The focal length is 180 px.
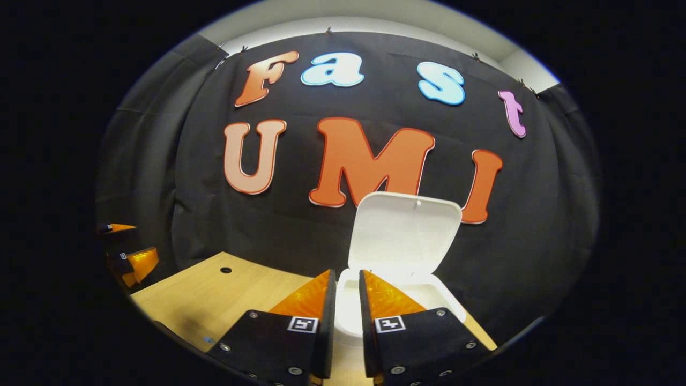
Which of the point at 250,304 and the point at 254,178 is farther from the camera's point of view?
the point at 254,178

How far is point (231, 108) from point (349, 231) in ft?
2.438

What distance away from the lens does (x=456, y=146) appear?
0.453m

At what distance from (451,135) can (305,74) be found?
0.566 meters

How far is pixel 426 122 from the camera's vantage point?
0.450 meters

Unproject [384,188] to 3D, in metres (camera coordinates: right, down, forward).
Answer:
(0.120, -0.029, 0.500)

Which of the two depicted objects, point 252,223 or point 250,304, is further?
point 252,223

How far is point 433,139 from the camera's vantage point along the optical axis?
0.457 m

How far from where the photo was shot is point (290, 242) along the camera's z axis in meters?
0.586

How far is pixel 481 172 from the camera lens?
45.7 centimetres

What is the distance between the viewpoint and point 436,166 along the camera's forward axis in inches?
18.71

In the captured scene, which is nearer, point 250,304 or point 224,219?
point 250,304

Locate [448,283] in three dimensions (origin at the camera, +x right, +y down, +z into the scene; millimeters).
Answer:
(456, 427, 554)

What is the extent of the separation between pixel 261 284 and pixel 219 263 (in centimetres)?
26.8

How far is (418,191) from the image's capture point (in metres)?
0.496

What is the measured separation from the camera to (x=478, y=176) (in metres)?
0.462

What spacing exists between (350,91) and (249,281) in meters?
0.860

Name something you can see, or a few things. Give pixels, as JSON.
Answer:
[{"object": "table", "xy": [214, 295]}, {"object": "raised lid", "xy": [404, 230]}]
